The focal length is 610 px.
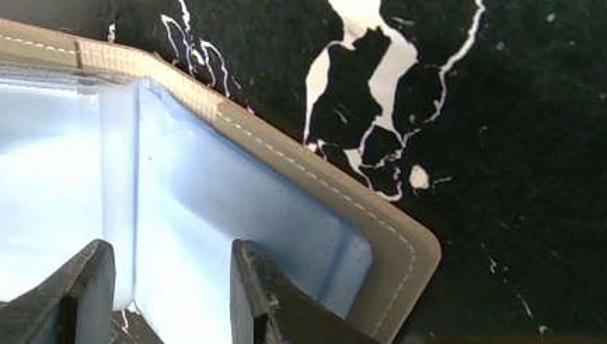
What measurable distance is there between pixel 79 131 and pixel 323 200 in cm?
7.1

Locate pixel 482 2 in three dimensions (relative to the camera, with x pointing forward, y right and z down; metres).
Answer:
(0.096, 0.026, -0.025)

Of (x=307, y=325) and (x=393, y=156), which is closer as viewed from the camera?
(x=307, y=325)

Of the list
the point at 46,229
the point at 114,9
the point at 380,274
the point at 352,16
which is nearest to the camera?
the point at 352,16

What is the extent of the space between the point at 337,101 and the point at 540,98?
0.123 feet

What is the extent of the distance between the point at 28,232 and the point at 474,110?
0.458 ft

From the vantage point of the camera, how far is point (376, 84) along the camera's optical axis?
114 mm

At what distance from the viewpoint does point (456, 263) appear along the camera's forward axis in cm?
12.2

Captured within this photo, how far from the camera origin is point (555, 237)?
4.21 inches

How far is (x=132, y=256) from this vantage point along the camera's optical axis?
0.609 feet

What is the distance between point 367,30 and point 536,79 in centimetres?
2.9

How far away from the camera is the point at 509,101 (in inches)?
3.98

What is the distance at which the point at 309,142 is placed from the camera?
13.1cm

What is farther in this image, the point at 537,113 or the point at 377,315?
the point at 377,315

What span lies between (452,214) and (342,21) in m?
0.040

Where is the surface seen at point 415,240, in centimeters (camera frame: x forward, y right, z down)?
(12.4, 2.1, 1.3)

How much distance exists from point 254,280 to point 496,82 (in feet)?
0.173

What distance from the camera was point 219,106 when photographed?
0.141m

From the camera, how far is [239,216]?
5.72 inches

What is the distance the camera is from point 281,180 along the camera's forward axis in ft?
0.440

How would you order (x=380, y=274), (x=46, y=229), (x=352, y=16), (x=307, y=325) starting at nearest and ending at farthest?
(x=307, y=325), (x=352, y=16), (x=380, y=274), (x=46, y=229)

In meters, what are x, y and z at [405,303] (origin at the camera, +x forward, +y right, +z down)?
(0.131, 0.021, 0.027)

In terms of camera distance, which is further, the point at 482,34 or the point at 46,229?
the point at 46,229
